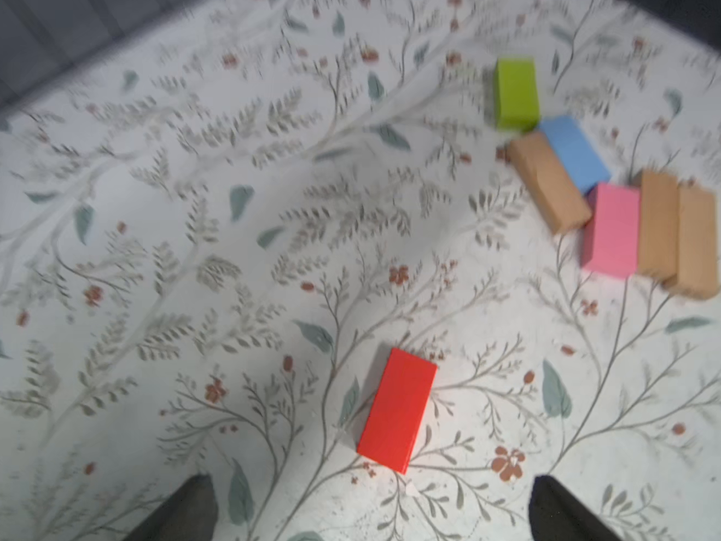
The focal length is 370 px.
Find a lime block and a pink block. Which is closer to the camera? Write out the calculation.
Lime block: at (516, 93), depth ≈ 29.2 cm
Pink block: at (612, 230), depth ≈ 24.7 cm
Comparison: 24.7 < 29.2
Closer to the camera: pink block
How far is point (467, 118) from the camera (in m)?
0.30
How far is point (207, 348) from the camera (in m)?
0.24
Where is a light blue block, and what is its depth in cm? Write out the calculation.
Location: (574, 153)
Opposite edges: (549, 117), (597, 184)
Apparent span = √((597 - 549)² + (184 - 117)²) = 82 px
True span ≈ 6.1 cm
Depth = focal length × true span / apparent span = 370 × 6.1 / 82 = 27.5 cm
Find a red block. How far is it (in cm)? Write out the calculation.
Location: (396, 408)
Opposite edges: (373, 402), (421, 418)
Apparent span = √((421 - 373)² + (418 - 402)²) = 51 px
True span ≈ 2.8 cm
Depth = focal length × true span / apparent span = 370 × 2.8 / 51 = 20.3 cm
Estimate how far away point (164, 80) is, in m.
0.33
